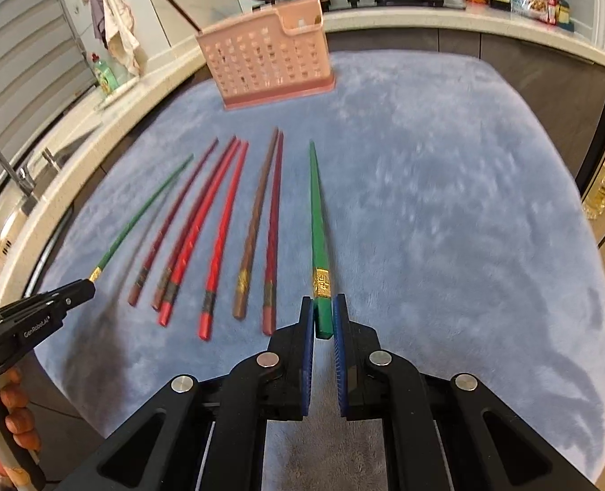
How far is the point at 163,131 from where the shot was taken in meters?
0.444

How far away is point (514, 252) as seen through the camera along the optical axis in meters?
0.164

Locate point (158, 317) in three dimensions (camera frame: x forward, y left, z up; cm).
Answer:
(21.4, 12.7, -6.3)

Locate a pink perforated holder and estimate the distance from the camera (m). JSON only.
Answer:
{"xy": [269, 61], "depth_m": 0.333}

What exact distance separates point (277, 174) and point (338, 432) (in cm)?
23.2

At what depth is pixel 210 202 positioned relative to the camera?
27.6cm

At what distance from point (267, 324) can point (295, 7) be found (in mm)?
423

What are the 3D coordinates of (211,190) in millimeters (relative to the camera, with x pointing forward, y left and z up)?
(285, 99, 58)

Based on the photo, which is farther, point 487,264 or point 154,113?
point 154,113

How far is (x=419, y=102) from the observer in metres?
0.300

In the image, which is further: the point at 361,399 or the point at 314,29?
the point at 314,29

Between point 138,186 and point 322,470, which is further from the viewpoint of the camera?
point 138,186

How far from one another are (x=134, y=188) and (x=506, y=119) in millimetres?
513

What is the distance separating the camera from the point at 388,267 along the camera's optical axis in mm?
189

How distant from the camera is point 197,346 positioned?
0.627 ft

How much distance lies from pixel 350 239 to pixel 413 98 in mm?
241

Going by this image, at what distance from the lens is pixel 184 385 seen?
0.201ft

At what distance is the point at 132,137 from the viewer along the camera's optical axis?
1.691ft
